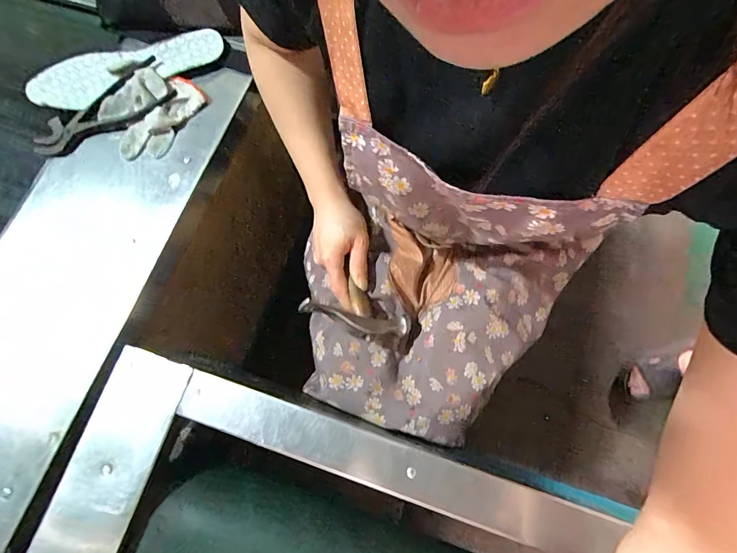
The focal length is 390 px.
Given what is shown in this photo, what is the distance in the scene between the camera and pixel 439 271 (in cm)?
51.5

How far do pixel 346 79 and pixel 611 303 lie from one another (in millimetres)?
1135

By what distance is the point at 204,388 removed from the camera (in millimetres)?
404

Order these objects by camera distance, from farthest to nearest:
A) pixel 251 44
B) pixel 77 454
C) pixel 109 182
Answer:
pixel 109 182
pixel 251 44
pixel 77 454

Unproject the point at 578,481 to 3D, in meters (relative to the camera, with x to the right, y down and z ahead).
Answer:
(0.527, 0.516, 0.975)

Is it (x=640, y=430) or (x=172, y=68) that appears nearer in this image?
(x=172, y=68)

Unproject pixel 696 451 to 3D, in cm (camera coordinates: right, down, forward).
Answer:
(19.8, 10.6, 23.4)

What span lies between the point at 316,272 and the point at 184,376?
0.21 meters

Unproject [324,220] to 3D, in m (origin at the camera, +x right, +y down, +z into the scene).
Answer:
(-0.054, -0.067, 0.468)

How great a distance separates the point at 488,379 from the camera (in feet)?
1.52

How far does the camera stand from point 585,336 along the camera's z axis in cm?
113.6

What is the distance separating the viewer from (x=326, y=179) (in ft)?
1.51

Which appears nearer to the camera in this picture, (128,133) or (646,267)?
(128,133)

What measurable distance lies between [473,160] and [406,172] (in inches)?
2.90

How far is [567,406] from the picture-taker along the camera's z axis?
1.09 meters

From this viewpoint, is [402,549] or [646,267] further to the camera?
[646,267]

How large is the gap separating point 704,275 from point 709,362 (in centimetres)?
102.2

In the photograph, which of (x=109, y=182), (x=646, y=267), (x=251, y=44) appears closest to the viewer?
(x=251, y=44)

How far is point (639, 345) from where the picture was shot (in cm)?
106.1

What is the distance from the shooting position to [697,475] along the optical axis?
232mm

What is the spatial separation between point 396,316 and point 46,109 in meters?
0.54

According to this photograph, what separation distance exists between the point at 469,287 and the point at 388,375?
0.493ft

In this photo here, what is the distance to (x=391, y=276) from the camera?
482 millimetres
